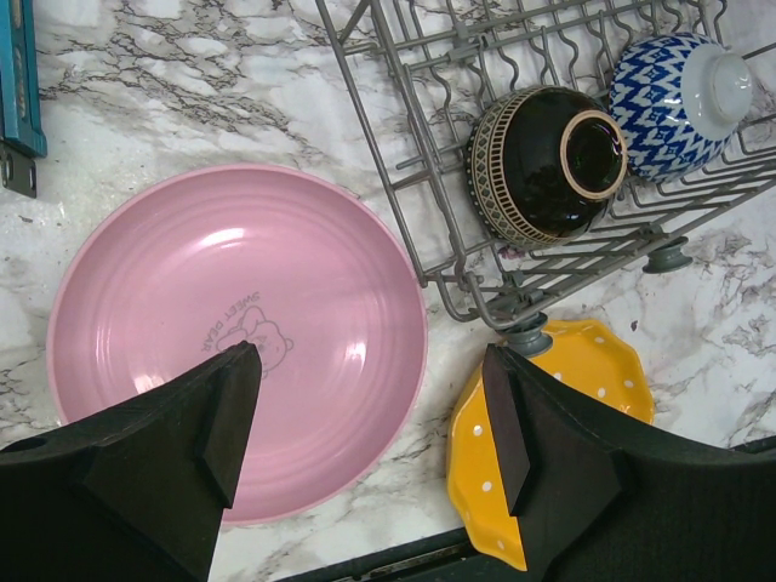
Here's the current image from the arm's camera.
[INFO] fingertip-to-orange dotted plate at (588, 358) distance (mm): 289
[INFO] left/right shift for the pink plate at (224, 255) (mm): 89 left
[INFO] the blue-white bowl at (680, 96) z distance from camera (mm): 336
[INFO] gripper advance to level with the pink plate at (224, 255) (mm): 111
